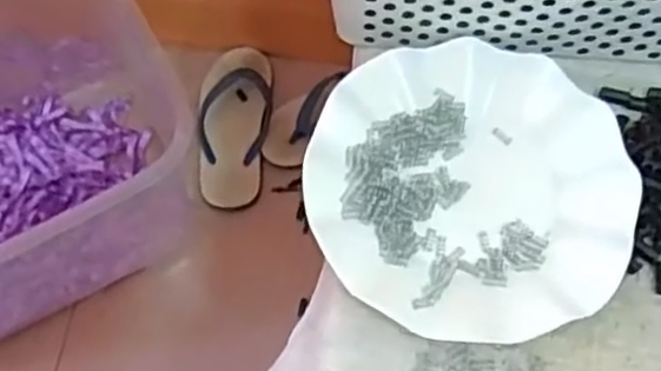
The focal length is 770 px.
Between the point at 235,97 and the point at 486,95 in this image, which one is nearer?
the point at 486,95

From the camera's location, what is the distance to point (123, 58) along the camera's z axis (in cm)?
100.2

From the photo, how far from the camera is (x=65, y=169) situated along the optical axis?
970 millimetres

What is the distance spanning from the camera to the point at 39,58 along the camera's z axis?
41.80 inches

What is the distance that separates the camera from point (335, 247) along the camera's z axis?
0.418 meters

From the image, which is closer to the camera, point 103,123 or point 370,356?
point 370,356

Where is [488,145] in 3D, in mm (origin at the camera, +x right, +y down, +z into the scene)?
(95, -24, 463)

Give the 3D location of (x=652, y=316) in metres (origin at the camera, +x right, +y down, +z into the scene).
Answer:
(0.176, 0.072, 0.420)

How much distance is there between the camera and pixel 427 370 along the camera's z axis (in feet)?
1.349

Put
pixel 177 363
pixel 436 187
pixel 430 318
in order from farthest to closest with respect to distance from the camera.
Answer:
pixel 177 363 → pixel 436 187 → pixel 430 318

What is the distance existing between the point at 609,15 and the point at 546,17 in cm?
3.6

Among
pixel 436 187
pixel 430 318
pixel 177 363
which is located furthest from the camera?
pixel 177 363

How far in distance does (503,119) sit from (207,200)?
0.573 m

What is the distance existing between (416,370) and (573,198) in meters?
0.134

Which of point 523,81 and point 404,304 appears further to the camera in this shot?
point 523,81

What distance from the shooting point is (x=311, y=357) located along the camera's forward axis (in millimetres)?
442

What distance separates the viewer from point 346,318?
428 millimetres

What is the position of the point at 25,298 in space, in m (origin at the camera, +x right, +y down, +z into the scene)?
(-0.353, 0.131, 0.904)

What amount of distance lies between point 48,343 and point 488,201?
644mm

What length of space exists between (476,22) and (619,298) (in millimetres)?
180

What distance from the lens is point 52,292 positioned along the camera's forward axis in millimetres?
912

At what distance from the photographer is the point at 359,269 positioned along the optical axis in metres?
0.415

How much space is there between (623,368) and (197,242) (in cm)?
65.3
